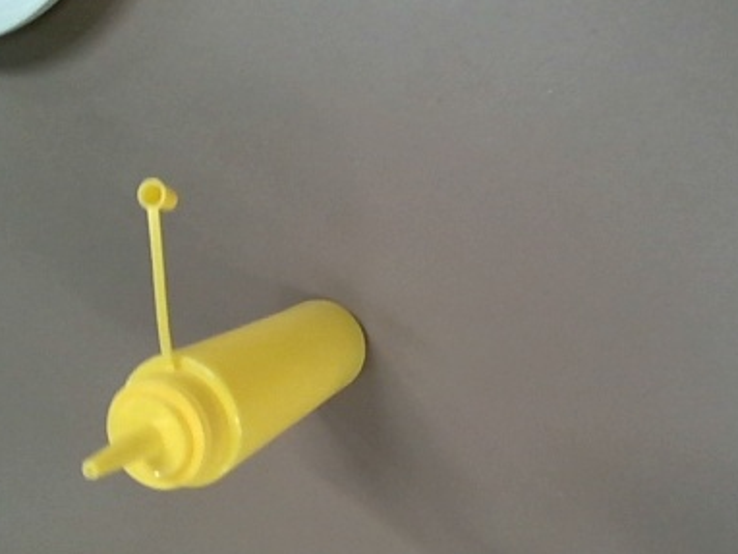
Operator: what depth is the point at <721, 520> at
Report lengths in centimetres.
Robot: Estimated at 33.0 cm.
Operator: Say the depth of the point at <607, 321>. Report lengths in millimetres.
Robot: Somewhere near 338 mm.
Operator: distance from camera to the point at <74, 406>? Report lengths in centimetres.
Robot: Around 43.7 cm.
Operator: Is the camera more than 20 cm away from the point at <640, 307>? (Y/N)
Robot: Y
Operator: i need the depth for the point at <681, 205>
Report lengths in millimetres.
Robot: Somewhere near 324 mm.
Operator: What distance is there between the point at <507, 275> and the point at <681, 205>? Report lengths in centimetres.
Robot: ~8.2 cm
